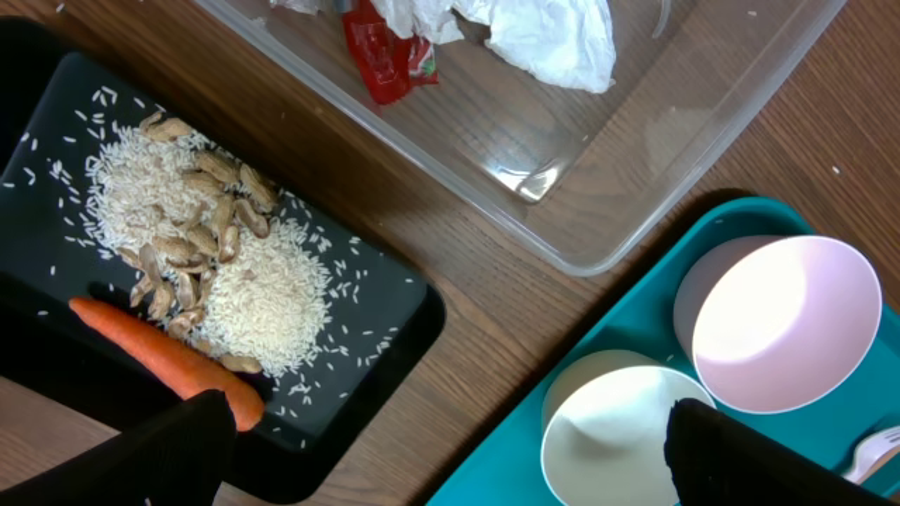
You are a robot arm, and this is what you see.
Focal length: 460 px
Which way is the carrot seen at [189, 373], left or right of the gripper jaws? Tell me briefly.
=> In this image, the carrot seen at [189, 373] sits on the gripper's left.
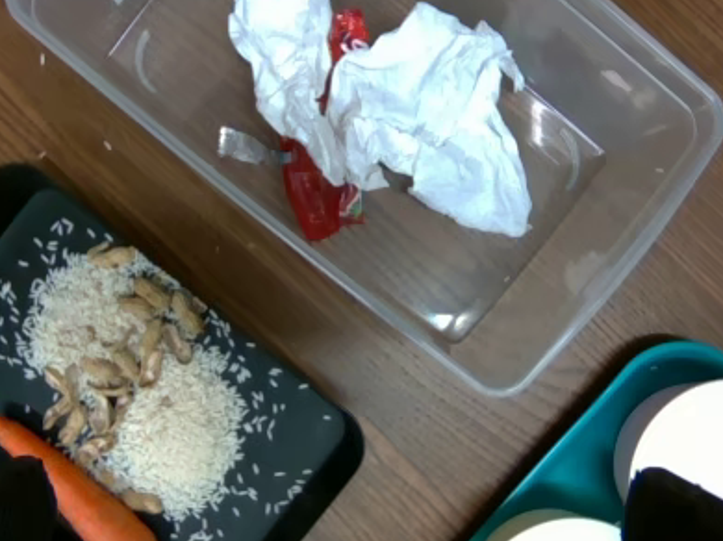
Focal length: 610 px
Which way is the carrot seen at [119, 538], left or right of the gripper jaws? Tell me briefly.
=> In this image, the carrot seen at [119, 538] sits on the gripper's left.
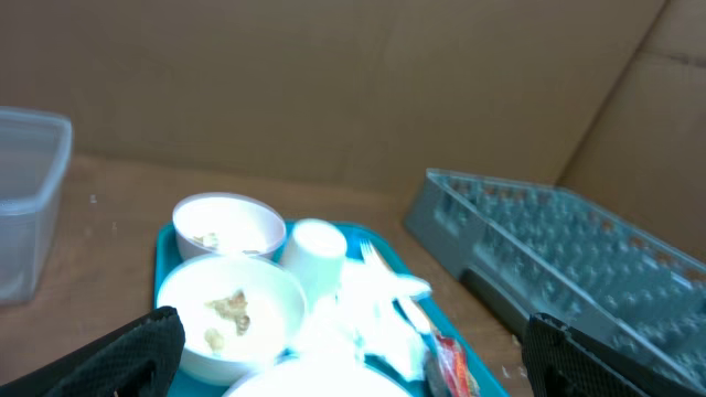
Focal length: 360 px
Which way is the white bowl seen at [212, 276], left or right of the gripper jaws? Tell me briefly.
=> In this image, the white bowl seen at [212, 276] sits on the gripper's left.
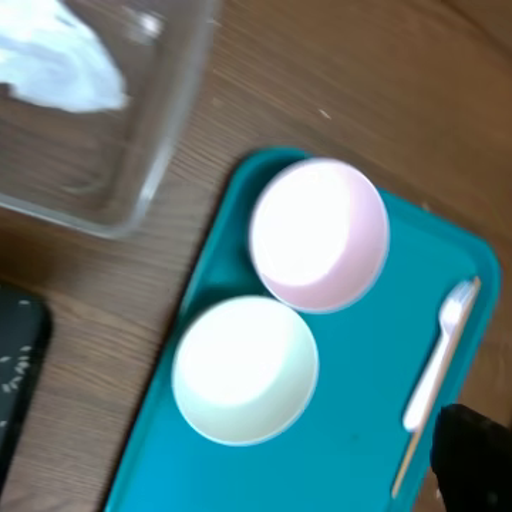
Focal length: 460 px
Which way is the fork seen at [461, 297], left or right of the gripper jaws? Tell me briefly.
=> In this image, the fork seen at [461, 297] sits on the gripper's right.
